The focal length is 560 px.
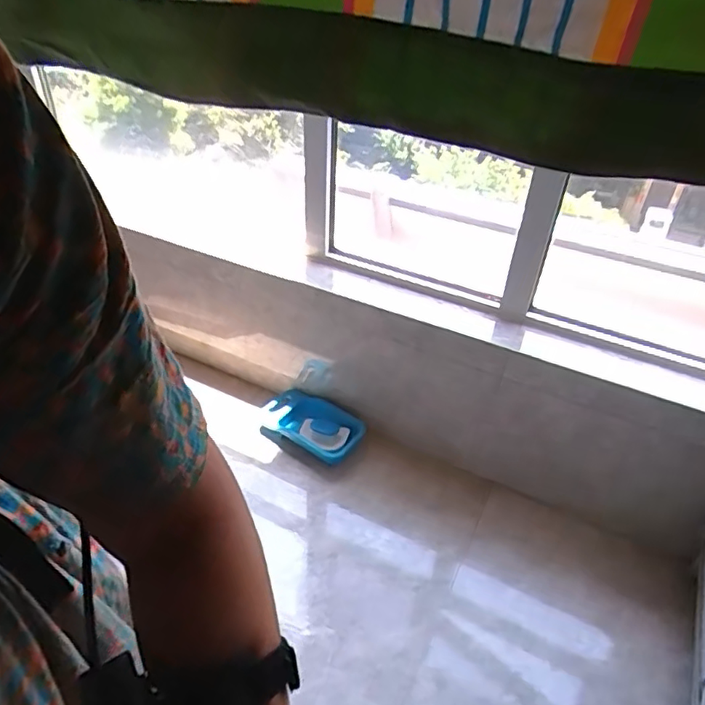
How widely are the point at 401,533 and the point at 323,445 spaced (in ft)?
1.067

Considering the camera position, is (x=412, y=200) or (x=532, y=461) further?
(x=412, y=200)

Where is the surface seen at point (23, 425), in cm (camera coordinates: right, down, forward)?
(-13.2, 2.9, 22.3)

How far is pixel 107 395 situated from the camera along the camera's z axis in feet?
0.782

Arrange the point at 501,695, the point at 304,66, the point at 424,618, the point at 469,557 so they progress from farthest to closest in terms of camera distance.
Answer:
the point at 469,557 → the point at 424,618 → the point at 501,695 → the point at 304,66

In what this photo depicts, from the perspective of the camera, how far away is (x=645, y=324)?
1.492 metres

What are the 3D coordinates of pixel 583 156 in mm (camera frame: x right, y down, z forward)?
(114, -97, 275)

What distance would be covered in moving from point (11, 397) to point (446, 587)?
1.329m

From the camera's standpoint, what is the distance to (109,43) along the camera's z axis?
0.339m

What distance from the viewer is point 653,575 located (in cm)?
136.1

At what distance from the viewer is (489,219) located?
155.9cm

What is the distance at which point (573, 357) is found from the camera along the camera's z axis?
1408 mm

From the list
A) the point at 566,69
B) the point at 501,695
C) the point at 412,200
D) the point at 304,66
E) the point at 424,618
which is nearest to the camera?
the point at 566,69

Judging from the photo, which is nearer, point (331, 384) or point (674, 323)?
point (674, 323)

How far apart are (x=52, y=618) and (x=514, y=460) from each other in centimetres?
132.4

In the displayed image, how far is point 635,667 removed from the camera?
1210 millimetres

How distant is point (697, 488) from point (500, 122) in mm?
1304

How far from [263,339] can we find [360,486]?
0.555 metres

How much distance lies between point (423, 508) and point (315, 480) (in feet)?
1.025

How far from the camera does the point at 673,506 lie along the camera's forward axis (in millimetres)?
1330

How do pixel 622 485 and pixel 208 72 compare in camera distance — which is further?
pixel 622 485

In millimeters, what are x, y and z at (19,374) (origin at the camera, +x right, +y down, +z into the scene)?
(-125, 8, 210)

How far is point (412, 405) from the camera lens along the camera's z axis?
1.605 m
